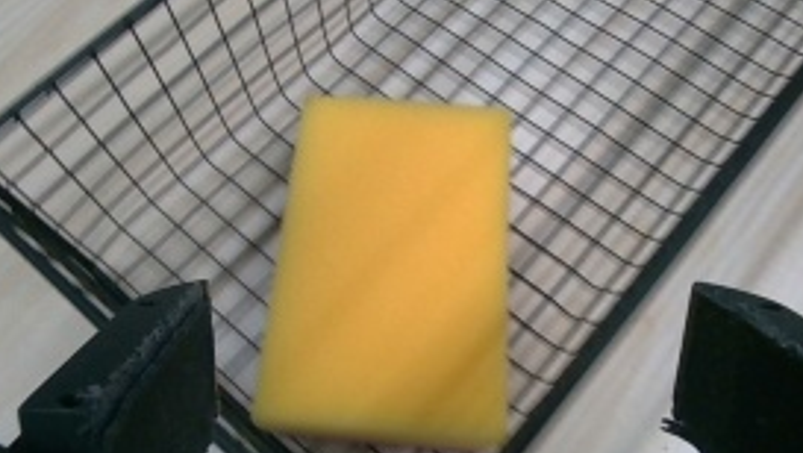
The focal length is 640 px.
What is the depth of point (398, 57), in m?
0.253
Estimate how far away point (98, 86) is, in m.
0.252
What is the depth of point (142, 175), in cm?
23.6
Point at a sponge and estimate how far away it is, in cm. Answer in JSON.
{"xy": [392, 269], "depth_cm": 18.4}
